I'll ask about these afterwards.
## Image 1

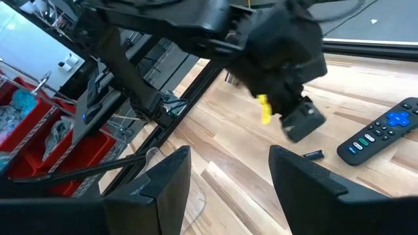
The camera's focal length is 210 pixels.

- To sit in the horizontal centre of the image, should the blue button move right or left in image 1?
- Left.
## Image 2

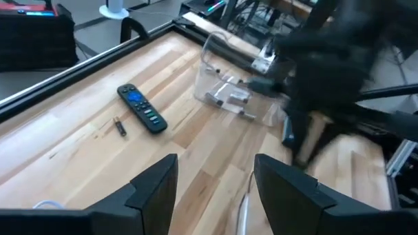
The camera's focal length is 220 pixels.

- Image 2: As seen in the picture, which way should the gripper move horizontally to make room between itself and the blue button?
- Right.
